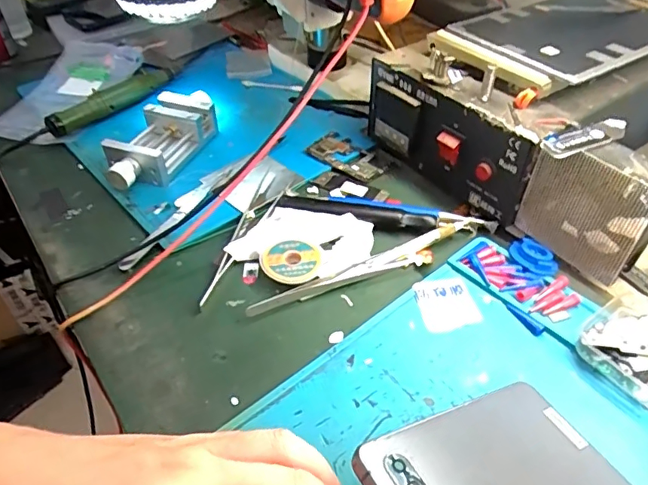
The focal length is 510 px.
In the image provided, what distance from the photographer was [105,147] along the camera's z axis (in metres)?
0.434

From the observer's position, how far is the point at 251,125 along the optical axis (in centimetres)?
52.1

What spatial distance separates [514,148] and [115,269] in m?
0.294

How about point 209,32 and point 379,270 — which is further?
point 209,32

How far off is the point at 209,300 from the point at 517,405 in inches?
7.94

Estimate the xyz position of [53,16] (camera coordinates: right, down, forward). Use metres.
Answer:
(-0.371, -0.309, 0.696)

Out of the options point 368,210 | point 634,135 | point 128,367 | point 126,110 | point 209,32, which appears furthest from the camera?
point 209,32

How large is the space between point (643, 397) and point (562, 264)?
10.9cm

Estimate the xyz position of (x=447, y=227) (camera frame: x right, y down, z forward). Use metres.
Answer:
(0.092, -0.012, 0.382)

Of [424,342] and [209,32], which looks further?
[209,32]

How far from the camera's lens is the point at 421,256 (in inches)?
14.64

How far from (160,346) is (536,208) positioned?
0.276 metres

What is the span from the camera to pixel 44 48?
0.654 m

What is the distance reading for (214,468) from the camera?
0.214 metres

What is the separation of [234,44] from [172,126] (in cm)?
23.9

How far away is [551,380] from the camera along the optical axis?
296 millimetres

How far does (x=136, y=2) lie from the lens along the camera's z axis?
1.336ft

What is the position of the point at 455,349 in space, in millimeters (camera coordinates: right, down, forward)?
(81, 66, 315)

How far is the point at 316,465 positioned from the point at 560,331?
0.600 ft

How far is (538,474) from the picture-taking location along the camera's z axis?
23.3 centimetres

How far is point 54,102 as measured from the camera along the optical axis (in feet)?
1.824

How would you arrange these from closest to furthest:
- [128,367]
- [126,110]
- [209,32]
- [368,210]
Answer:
1. [128,367]
2. [368,210]
3. [126,110]
4. [209,32]

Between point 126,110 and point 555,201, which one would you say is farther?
point 126,110
